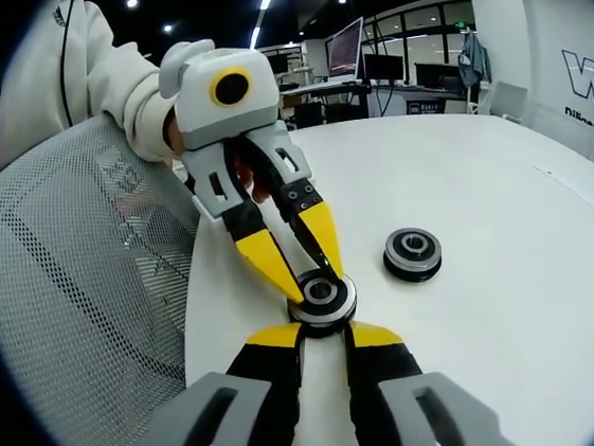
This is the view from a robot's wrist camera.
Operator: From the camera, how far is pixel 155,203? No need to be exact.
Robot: 23 centimeters
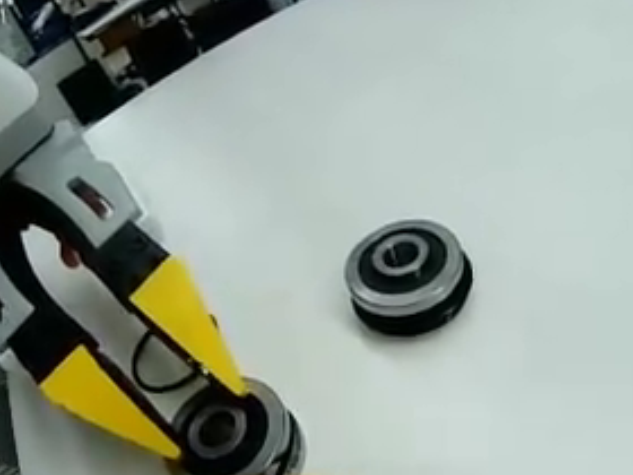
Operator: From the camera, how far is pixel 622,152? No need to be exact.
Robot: 19 centimeters
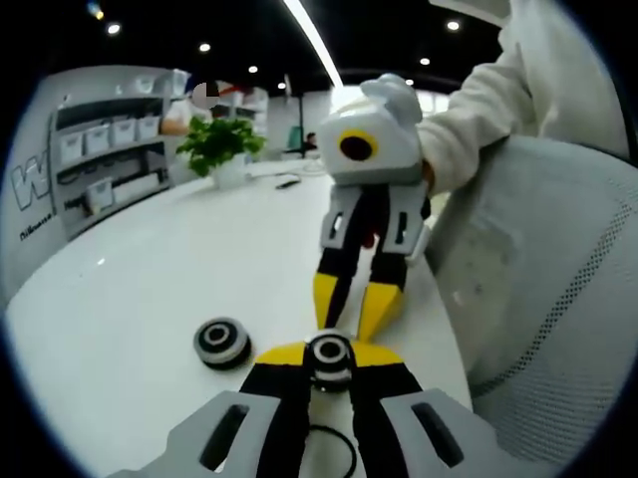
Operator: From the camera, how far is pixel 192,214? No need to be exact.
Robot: 46 centimeters
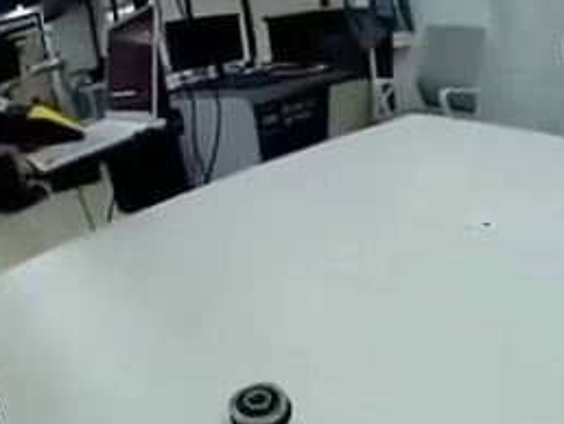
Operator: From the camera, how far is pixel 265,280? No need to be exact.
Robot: 50 centimeters
